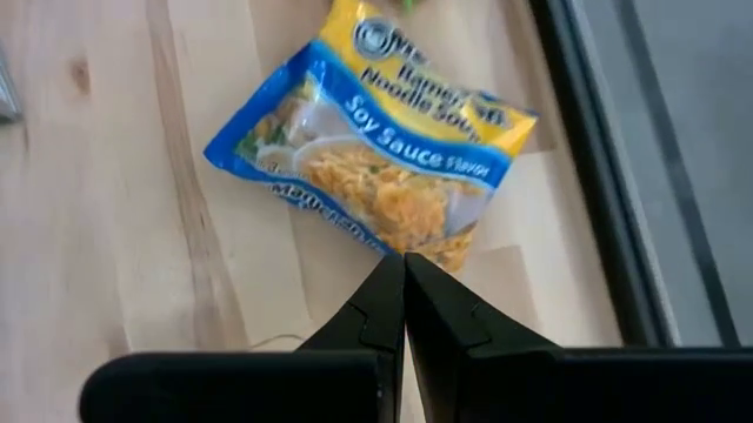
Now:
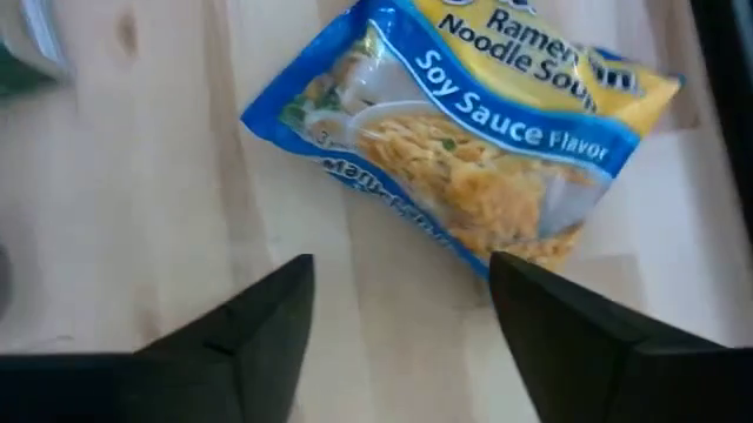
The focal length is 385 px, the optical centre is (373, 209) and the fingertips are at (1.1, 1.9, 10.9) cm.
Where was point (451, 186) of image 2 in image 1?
[377, 201]
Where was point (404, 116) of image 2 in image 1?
[338, 149]
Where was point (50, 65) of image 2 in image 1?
[4, 107]
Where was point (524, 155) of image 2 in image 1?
[429, 175]
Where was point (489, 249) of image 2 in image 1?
[408, 248]
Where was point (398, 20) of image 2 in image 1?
[329, 71]
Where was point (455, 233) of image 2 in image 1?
[382, 237]
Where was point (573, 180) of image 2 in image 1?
[466, 192]
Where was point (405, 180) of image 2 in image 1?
[341, 198]
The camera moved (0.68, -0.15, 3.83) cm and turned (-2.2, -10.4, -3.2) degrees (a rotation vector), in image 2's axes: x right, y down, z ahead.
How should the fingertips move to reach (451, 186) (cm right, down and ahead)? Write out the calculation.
Same point in image 1: (377, 201)
Lens distortion: small
Corrected for the turn = (377, 201) rotated by (2.2, 10.4, 3.2) degrees = (449, 188)
Disparity in x = 449 - 451 = -2 px, too small to triangulate
Depth by eye ≈ 13.9 cm
Right of the camera = (x - centre x) * depth / focal length = (451 - 373) * 13.9 / 385 = 2.8 cm
Down from the camera = (y - centre y) * depth / focal length = (186 - 209) * 13.9 / 385 = -0.8 cm
From the fingertips = (right, down, depth) - fingertips = (2.8, -0.8, 13.9) - (1.1, 1.9, 10.9) = (1.7, -2.7, 3.0) cm
Would closing now pinch that exact spot? no
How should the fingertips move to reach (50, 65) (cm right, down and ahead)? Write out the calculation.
Same point in image 1: (4, 107)
Lens distortion: small
Corrected for the turn = (4, 107) rotated by (2.2, 10.4, 3.2) degrees = (122, 90)
Disparity in x = 122 - 50 = 72 px
Pixels from centre = 122 - 373 = -251 px
Depth = (focal length * move right - pixels from centre * move ahead) / disparity = (385 * 0.68 - (-251) * 3.83) / 72 = (261.8 - (-961.33)) / 72 = 1223.13 / 72 = 17.0 cm
Right of the camera ≈ -14.5 cm
Down from the camera ≈ -6.4 cm
From the fingertips = (right, down, depth) - fingertips = (-14.5, -6.4, 17.0) - (1.1, 1.9, 10.9) = (-15.6, -8.3, 6.1) cm
Would closing now pinch that exact spot? no
